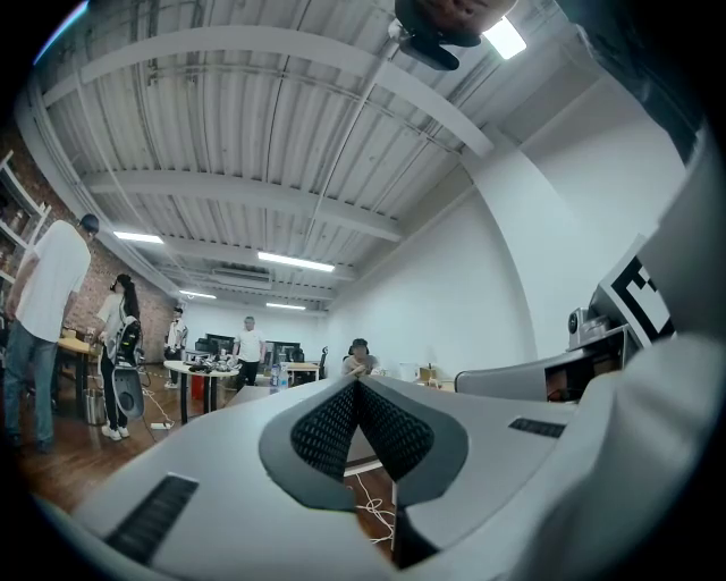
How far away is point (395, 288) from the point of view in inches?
111.59

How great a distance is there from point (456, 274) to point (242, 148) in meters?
2.836

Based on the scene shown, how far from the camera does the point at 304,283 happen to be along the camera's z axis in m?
5.148

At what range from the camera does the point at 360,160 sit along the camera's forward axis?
1729 millimetres

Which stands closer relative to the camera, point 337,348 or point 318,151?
point 318,151

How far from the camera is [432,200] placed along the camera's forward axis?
6.896ft

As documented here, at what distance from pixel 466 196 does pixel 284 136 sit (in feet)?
7.099

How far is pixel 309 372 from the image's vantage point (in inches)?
172.28

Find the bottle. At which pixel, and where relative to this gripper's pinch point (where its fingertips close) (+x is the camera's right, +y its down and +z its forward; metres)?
(276, 377), offset (-0.722, 0.719, 1.165)

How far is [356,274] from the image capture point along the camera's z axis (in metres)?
4.185

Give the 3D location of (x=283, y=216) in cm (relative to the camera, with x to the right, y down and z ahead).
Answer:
(-121.8, -112.4, 246.3)

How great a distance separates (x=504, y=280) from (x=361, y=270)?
9.751ft

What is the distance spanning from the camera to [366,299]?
144.12 inches

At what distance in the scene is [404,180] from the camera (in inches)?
78.88

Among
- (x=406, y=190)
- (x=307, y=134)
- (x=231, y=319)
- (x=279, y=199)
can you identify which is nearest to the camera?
(x=307, y=134)

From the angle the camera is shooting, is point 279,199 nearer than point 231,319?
Yes

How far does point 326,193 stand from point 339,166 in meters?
0.461

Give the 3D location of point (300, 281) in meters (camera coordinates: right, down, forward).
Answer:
(-1.820, -0.153, 5.026)
